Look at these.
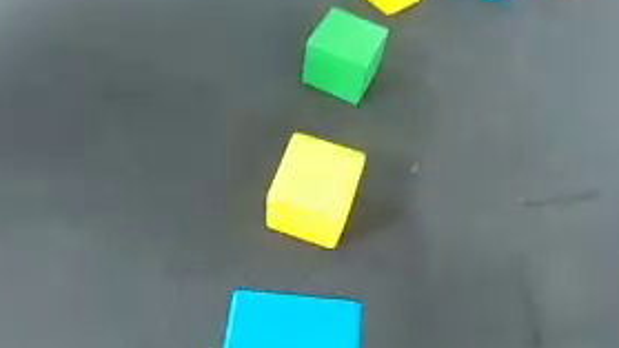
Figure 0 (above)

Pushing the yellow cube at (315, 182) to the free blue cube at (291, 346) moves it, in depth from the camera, closer
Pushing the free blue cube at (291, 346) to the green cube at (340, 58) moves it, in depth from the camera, farther
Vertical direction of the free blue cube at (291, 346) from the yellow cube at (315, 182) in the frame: down
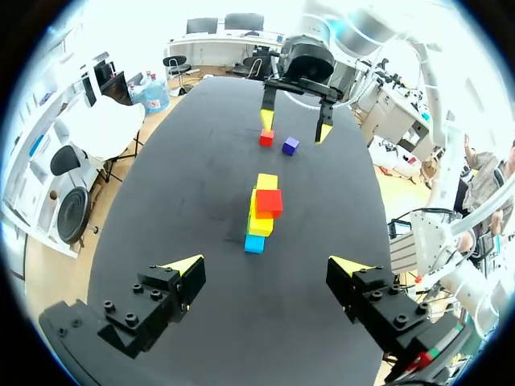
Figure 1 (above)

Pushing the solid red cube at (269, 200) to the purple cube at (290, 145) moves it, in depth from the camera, farther
